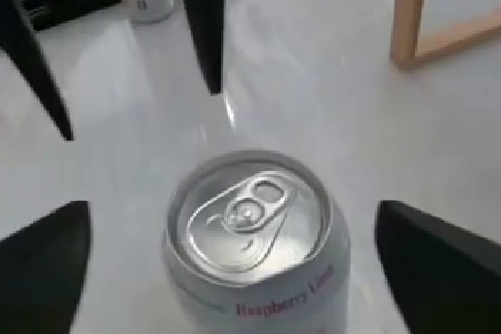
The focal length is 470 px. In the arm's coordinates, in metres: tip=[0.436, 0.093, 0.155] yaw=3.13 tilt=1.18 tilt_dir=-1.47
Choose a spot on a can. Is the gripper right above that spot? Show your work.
Can: at (257, 270)
Going straight down, the gripper lands at: (265, 313)
Gap right in the picture ≈ 0.000 m
Gap up in the picture ≈ 0.007 m
Picture right, in the arm's axes = (cos(yaw), sin(yaw)) = (cos(3.13), sin(3.13)) = (-1.000, 0.012)
Picture up, in the arm's axes = (-sin(yaw), cos(yaw)) = (-0.012, -1.000)
Move = gap right × picture right + gap up × picture up = 0.000 × (-1.000, 0.012) + 0.007 × (-0.012, -1.000) = (0.000, -0.007) m
New position = tip + move = (0.436, 0.093) + (0.000, -0.007) = (0.436, 0.086) m
Distance to move = √(0.000² + (-0.007)²) = 0.007 m
Lined up (within 0.02 m)? 0.007 < 0.02, so yes
